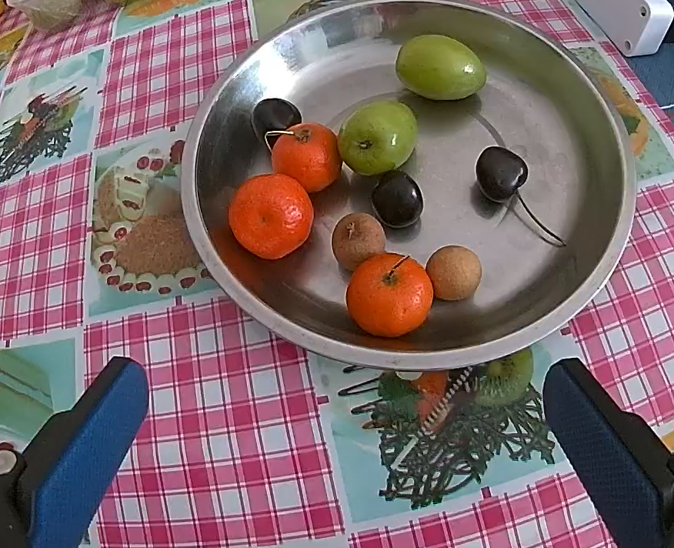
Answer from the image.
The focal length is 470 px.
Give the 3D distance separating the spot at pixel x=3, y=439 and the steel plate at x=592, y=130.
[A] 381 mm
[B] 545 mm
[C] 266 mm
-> A
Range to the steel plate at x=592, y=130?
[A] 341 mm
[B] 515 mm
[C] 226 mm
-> C
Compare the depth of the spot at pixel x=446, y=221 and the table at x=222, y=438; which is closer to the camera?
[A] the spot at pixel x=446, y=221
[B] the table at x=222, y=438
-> B
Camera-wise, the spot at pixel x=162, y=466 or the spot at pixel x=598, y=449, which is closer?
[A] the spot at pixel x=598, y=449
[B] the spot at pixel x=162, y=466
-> A
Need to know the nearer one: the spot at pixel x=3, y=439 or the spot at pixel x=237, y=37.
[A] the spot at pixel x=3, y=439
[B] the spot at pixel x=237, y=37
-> A
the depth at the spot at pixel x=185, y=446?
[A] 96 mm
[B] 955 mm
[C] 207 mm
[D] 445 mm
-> C
